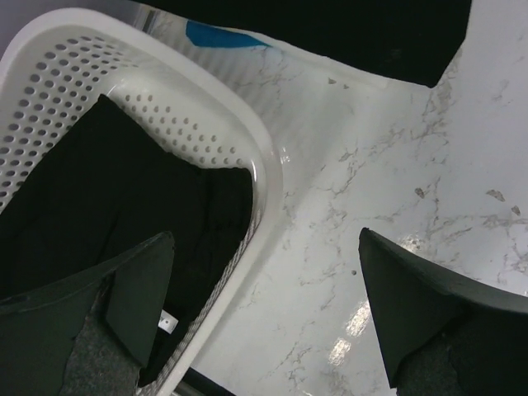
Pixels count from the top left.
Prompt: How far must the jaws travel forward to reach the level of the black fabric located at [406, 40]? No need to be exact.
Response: Around 13 cm forward.

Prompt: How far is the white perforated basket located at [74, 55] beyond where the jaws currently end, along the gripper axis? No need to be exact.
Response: That'd be 18 cm.

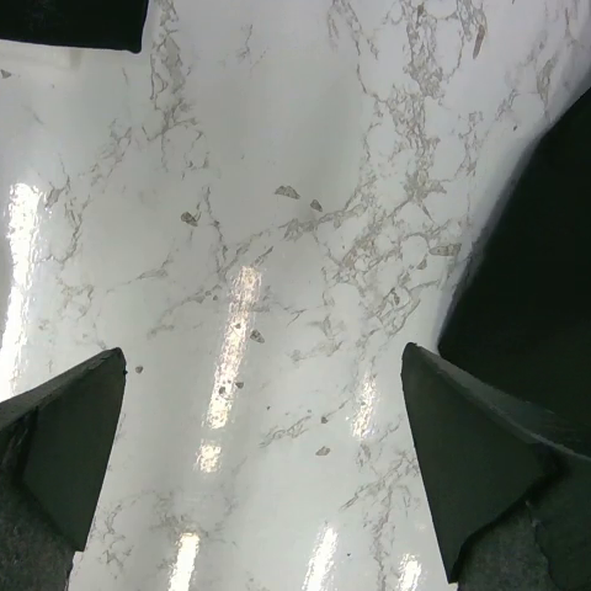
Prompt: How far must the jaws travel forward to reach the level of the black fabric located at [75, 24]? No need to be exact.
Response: Around 12 cm forward.

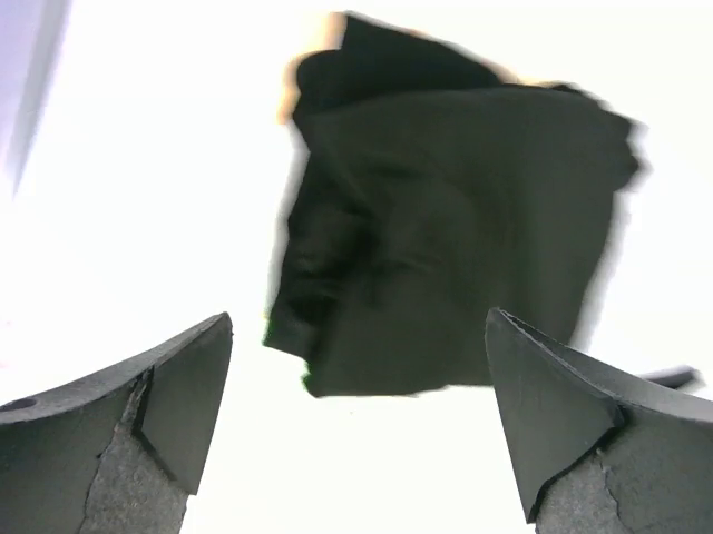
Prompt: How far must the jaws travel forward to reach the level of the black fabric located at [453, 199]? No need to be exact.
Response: Around 15 cm forward.

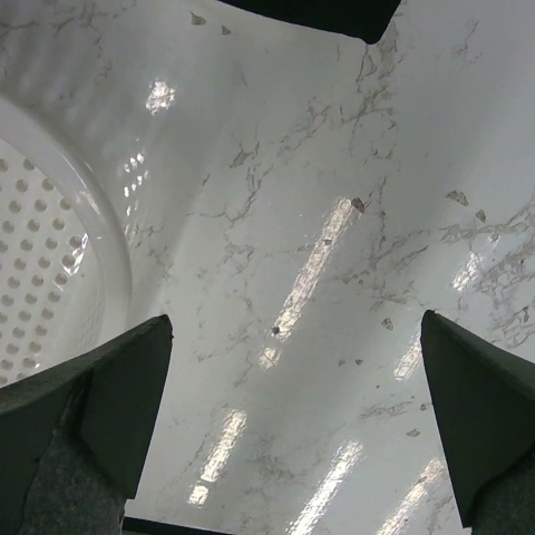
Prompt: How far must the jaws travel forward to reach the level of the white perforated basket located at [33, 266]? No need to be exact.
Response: Around 7 cm forward.

